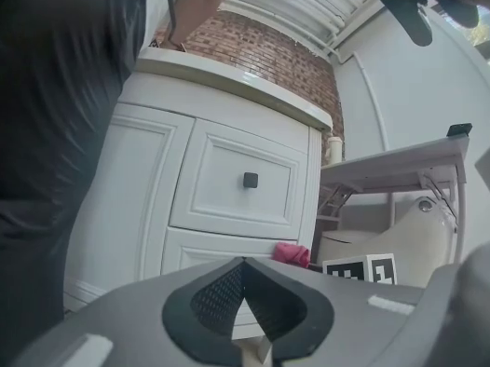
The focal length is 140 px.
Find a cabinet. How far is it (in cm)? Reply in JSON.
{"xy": [225, 187], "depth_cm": 27.6}
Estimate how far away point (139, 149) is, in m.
0.227
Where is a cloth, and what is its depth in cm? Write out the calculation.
Position in the image: (292, 253)
Edge pixels: (273, 249), (310, 258)
Size in the image = sqrt((310 - 273)^2 + (258 - 249)^2) = 38 px
Physical size: about 7.7 cm
Depth = focal length * physical size / size in the image = 140 * 7.7 / 38 = 28.4 cm
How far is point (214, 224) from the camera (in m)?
0.260
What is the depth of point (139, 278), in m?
0.204
